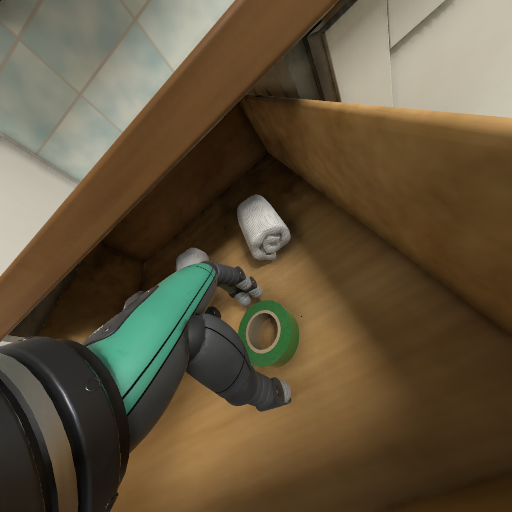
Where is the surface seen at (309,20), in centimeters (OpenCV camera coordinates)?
(3.3, -14.5, 11.3)

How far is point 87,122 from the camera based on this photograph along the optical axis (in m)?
0.546

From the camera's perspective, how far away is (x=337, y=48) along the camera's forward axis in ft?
0.451

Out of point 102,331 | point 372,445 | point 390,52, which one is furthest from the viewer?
point 390,52

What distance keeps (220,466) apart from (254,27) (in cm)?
32.5

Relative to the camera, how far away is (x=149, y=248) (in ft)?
1.624

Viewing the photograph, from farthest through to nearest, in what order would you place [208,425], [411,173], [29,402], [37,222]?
[37,222], [208,425], [411,173], [29,402]

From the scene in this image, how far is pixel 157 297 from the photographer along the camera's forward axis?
9.1 cm

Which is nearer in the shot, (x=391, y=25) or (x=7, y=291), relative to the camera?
(x=391, y=25)

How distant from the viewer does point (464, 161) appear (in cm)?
7.0

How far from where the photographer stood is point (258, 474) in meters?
0.144

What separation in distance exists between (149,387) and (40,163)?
0.870 m

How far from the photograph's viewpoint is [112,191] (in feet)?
0.468

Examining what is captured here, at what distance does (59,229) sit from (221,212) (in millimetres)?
280

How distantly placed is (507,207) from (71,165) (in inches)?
35.98

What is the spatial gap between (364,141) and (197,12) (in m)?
0.698

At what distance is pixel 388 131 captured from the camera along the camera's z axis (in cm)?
9.1

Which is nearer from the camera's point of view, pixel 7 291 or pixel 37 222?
pixel 7 291

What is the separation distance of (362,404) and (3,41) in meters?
0.936

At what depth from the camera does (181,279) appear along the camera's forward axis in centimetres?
10.7

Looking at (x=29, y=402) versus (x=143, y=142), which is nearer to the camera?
(x=29, y=402)

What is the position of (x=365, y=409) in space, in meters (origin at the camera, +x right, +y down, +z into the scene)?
(0.077, 0.107, 0.129)

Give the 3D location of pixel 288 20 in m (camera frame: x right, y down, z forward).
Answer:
(0.020, -0.142, 0.111)
